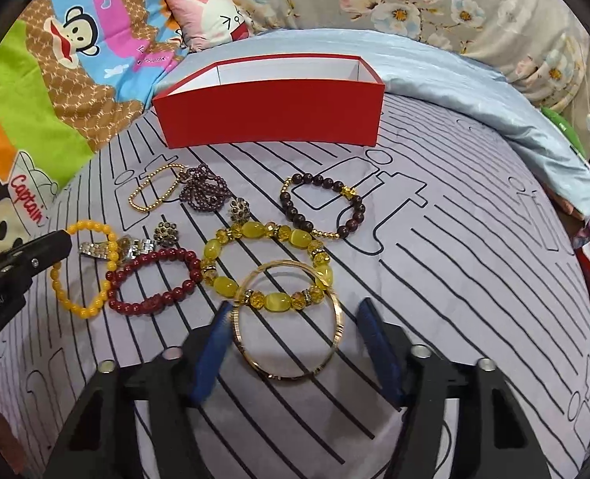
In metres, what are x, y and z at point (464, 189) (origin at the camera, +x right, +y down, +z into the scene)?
(0.154, -0.047, 0.178)

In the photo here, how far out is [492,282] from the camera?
0.122 metres

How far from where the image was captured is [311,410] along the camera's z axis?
93 mm

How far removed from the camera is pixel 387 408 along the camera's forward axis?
0.089 m

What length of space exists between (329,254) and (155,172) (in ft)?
0.588

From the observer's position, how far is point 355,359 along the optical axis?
10.7 centimetres

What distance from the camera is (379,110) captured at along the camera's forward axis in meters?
0.187

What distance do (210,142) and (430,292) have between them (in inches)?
9.57

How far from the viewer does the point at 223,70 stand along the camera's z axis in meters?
0.310

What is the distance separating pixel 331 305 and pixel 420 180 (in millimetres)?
137

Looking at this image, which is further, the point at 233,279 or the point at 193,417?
the point at 233,279

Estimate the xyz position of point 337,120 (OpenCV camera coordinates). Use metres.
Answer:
(0.039, -0.109, 0.201)

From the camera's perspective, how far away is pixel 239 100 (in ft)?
0.628

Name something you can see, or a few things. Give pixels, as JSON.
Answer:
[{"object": "thin gold bangle", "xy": [289, 322]}]

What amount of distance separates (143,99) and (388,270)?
533 mm

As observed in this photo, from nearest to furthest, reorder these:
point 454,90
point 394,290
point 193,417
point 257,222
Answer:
point 193,417 < point 394,290 < point 257,222 < point 454,90

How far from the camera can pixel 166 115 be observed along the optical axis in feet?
0.671

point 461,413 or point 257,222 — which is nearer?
point 461,413
